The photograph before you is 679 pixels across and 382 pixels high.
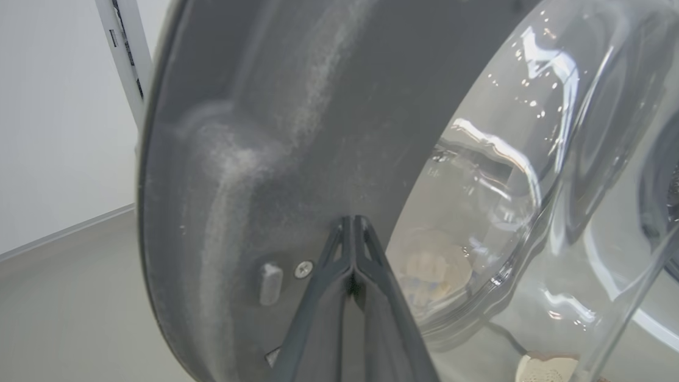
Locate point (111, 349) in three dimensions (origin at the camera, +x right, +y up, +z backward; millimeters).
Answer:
(-436, -303, -557)

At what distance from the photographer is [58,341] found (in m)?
0.561

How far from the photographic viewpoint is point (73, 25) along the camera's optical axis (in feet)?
1.637

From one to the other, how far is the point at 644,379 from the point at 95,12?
3.553 feet

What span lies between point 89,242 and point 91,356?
331 mm

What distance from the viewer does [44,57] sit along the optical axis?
504mm

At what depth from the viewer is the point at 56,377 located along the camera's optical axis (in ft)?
1.674

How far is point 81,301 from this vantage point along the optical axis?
2.081 feet

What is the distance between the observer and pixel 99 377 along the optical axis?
0.516 m

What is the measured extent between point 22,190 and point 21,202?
2.8 centimetres

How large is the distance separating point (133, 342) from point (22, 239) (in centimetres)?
33.2

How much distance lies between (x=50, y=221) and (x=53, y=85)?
296 mm

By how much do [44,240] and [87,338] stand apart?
24.7 cm

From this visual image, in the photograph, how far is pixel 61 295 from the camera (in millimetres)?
643

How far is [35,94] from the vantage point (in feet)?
1.708

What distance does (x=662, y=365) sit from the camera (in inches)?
15.31

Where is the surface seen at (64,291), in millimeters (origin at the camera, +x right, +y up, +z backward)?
(-614, -224, -653)

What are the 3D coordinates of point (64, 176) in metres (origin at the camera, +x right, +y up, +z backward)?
(-0.553, 0.029, -0.601)
